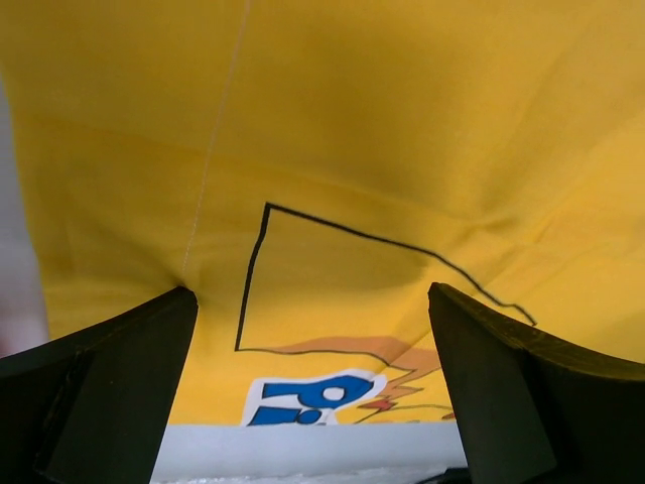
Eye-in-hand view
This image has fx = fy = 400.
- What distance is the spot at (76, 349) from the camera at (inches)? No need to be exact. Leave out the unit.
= 3
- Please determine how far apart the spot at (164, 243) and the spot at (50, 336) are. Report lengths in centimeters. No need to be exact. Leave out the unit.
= 7
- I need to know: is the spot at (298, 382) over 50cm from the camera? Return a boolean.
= False
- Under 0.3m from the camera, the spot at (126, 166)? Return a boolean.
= True
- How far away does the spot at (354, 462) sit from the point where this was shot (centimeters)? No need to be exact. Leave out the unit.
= 44
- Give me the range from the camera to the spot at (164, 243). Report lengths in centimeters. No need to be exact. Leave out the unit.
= 12
